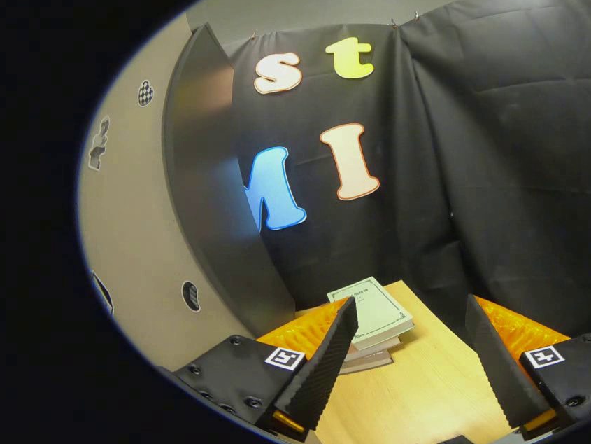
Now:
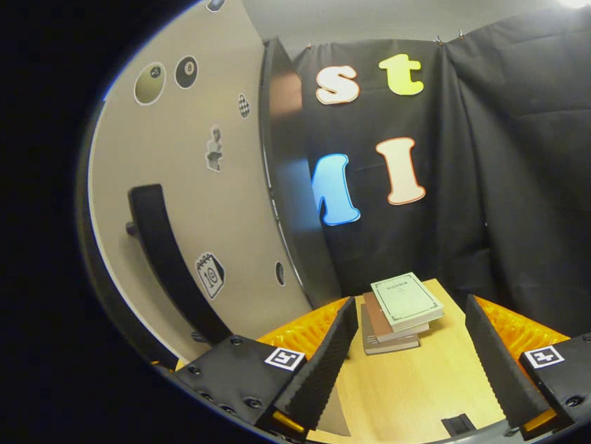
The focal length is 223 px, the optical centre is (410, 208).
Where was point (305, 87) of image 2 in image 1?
[241, 77]
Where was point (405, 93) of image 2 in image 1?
[353, 76]
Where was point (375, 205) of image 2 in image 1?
[323, 202]
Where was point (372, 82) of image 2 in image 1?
[317, 67]
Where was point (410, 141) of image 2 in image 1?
[359, 128]
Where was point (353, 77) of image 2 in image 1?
[296, 63]
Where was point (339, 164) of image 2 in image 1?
[278, 158]
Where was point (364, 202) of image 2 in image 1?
[310, 199]
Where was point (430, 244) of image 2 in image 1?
[391, 242]
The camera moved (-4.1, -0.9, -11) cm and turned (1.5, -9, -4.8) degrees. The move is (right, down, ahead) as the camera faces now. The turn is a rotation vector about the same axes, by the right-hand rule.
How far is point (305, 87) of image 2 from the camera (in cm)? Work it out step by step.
Same point in image 1: (241, 77)
Lens distortion: too large to triangulate
Estimated depth ≈ 71.0 cm
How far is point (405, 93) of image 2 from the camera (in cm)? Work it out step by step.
Same point in image 1: (353, 76)
Lens distortion: too large to triangulate
Estimated depth ≈ 91.6 cm
